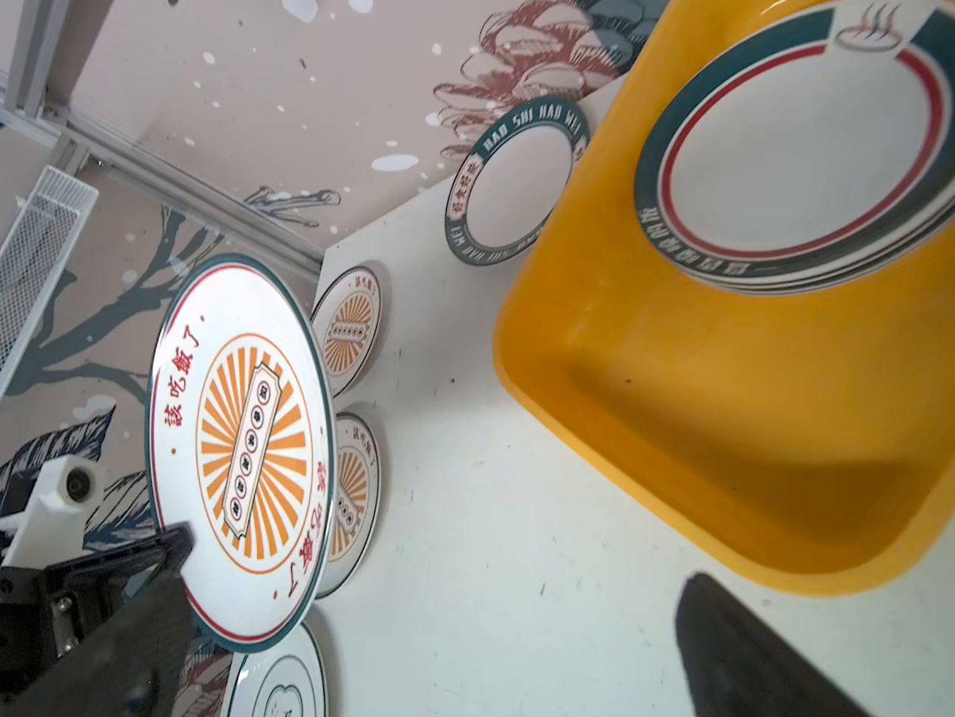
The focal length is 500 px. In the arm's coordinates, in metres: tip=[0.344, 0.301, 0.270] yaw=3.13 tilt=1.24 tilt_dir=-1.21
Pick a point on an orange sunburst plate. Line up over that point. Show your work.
Orange sunburst plate: pixel (242, 448)
Going straight down, the gripper lands at: (810, 648)
Gap right in the picture ≈ -0.161 m
Gap up in the picture ≈ 0.078 m
Picture right, in the arm's axes = (cos(yaw), sin(yaw)) = (cos(3.13), sin(3.13)) = (-1.000, 0.012)
Picture up, in the arm's axes = (-sin(yaw), cos(yaw)) = (-0.012, -1.000)
Move = gap right · picture right + gap up · picture up = -0.161 · (-1.000, 0.012) + 0.078 · (-0.012, -1.000) = (0.160, -0.080) m
Goal = tip + move = (0.344, 0.301) + (0.160, -0.080) = (0.504, 0.221) m
Distance to move = √(0.160² + (-0.080)²) = 0.179 m
Lined up before the move (within 0.02 m)? 0.179 ≥ 0.02, so no
